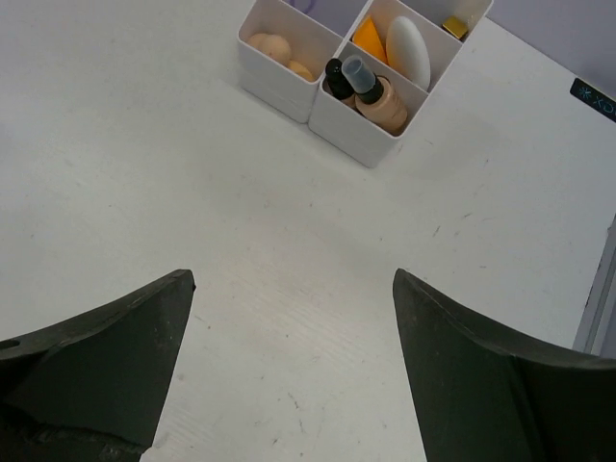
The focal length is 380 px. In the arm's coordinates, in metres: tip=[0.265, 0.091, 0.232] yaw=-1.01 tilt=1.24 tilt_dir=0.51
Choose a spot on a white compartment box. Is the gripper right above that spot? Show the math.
White compartment box: at (320, 28)
Spot straight below the gripper: (266, 332)
Offset right in the picture ~ 0.033 m
Offset up in the picture ~ 0.272 m
Picture right, in the arm's axes = (cos(yaw), sin(yaw)) = (cos(-1.01), sin(-1.01)) = (0.532, -0.847)
Picture up, in the arm's axes = (-sin(yaw), cos(yaw)) = (0.847, 0.532)
Move = offset right * picture right + offset up * picture up = 0.033 * (0.532, -0.847) + 0.272 * (0.847, 0.532) = (0.248, 0.117) m
New position = tip + move = (0.265, 0.091) + (0.248, 0.117) = (0.513, 0.208) m
Distance to move = sqrt(0.248**2 + 0.117**2) = 0.274 m
Lined up (within 0.02 m)? 0.274 >= 0.02, so no
